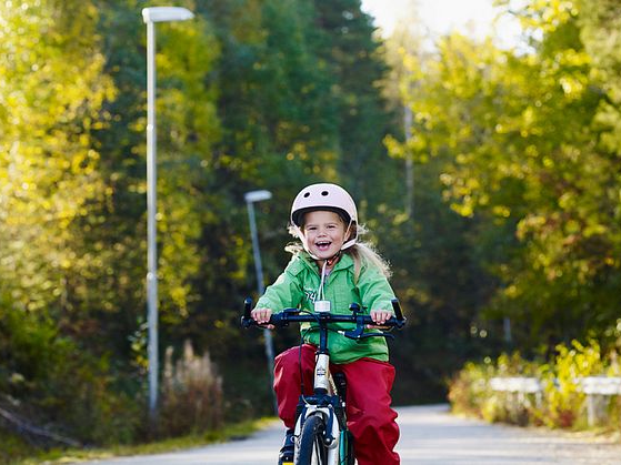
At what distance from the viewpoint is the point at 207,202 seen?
46.3 m

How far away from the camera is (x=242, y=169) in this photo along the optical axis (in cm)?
5025

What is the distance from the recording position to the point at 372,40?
227 feet

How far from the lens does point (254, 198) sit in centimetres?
4226

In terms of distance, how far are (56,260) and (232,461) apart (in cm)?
1735

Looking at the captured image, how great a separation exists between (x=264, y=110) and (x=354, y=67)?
55.4 feet

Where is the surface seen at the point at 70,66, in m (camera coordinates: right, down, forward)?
(-5.29, -3.67, 32.88)

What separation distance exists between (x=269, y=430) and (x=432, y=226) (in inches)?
1506

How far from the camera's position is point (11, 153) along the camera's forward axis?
28436 millimetres

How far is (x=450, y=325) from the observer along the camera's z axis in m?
67.7

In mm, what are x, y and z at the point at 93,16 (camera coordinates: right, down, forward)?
(-4984, -4985, 34324)

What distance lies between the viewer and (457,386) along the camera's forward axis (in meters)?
35.7

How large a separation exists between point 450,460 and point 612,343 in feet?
34.0

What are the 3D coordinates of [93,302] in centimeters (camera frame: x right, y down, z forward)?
(-497, 160, 3420)

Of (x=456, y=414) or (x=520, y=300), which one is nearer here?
(x=520, y=300)

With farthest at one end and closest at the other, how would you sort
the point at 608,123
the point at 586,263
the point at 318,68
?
1. the point at 318,68
2. the point at 586,263
3. the point at 608,123

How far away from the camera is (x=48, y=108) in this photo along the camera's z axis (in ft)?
98.2

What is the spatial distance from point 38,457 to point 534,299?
1298 cm

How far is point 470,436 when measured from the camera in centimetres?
1987

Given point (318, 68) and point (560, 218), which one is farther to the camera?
point (318, 68)

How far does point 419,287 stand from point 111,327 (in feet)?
81.1

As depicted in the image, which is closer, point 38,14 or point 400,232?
point 38,14

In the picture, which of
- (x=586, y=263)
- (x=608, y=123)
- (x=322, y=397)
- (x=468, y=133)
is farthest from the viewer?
(x=468, y=133)
